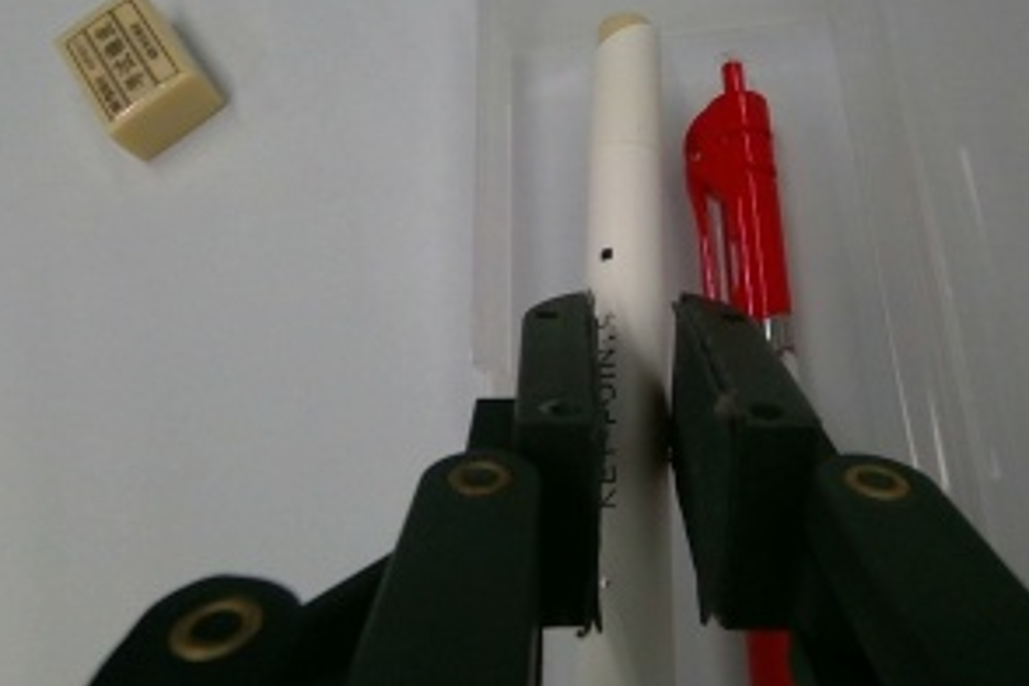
The cream eraser located at <141, 71> — how wide is it in reality? Roughly is fine.
about 1 inch
Which lies at the greater depth: the white pen located at <624, 180> or the cream eraser located at <141, 71>?
the cream eraser
What's the distance to the red pen located at <733, 187> from the camera position? Roughly is fine.
about 5 inches
